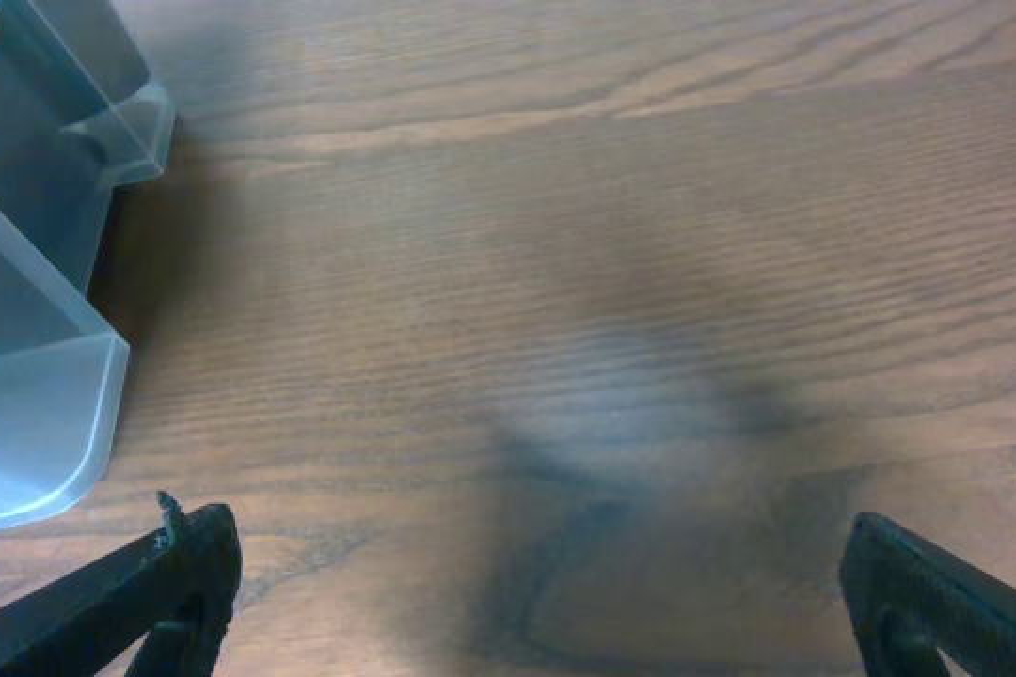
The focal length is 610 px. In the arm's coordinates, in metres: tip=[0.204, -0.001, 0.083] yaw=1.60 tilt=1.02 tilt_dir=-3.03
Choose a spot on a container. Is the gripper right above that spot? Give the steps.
Container: at (59, 110)
Where the gripper would land: (581, 640)
Gap right in the picture ~ -0.209 m
Gap up in the picture ~ 0.194 m
Picture right, in the arm's axes = (cos(yaw), sin(yaw)) = (cos(1.60), sin(1.60)) = (-0.029, 1.000)
Picture up, in the arm's axes = (-sin(yaw), cos(yaw)) = (-1.000, -0.029)
Move = gap right * picture right + gap up * picture up = -0.209 * (-0.029, 1.000) + 0.194 * (-1.000, -0.029) = (-0.188, -0.215) m
New position = tip + move = (0.204, -0.001) + (-0.188, -0.215) = (0.016, -0.216) m
Length of the move = sqrt((-0.188)**2 + (-0.215)**2) = 0.286 m
Lined up (within 0.02 m)? 0.286 >= 0.02, so no
